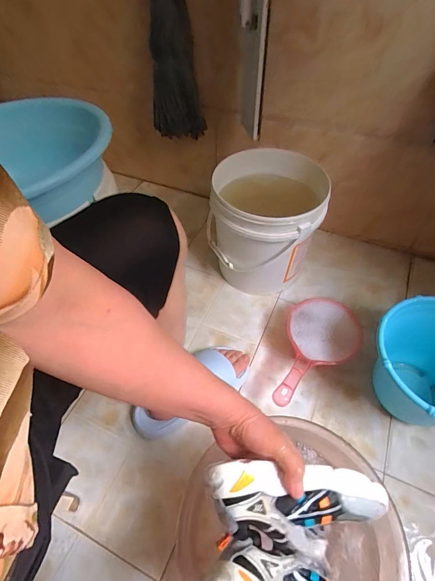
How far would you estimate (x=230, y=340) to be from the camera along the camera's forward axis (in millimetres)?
760

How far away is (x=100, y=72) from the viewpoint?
935 mm

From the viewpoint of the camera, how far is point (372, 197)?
85.3cm

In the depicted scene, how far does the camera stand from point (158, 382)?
0.957 feet

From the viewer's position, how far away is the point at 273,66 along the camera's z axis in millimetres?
747

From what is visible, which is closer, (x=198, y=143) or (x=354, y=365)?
(x=354, y=365)

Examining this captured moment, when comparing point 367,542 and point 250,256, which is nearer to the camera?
point 367,542

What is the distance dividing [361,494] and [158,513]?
369 mm

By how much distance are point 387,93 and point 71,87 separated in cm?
90.8

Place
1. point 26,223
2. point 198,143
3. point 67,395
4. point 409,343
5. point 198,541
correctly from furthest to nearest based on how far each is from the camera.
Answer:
point 198,143
point 409,343
point 198,541
point 67,395
point 26,223

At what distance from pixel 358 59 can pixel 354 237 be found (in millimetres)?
455

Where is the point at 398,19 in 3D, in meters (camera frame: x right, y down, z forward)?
(0.331, -0.495, 0.586)

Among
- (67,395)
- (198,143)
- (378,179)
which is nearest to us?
(67,395)

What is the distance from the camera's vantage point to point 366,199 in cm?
86.6

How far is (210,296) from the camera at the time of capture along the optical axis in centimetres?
84.1

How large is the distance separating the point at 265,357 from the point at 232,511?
42.5 centimetres

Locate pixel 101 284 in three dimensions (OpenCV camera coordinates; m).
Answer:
(-0.096, -0.005, 0.265)

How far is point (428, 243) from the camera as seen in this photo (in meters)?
0.906

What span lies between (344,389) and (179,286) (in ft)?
1.621

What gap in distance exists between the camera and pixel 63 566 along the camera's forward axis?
0.511 m

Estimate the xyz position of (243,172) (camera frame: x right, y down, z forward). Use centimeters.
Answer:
(6.5, -29.9, 81.3)

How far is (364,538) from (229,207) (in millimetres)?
596

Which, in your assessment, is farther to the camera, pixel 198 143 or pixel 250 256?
pixel 198 143
